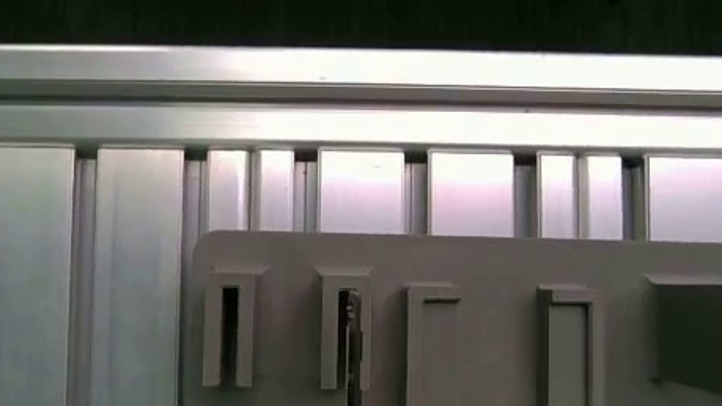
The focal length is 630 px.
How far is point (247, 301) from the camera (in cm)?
19.3
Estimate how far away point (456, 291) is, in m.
0.20
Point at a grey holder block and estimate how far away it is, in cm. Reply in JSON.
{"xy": [570, 312], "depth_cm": 20.6}
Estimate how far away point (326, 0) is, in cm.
102.4
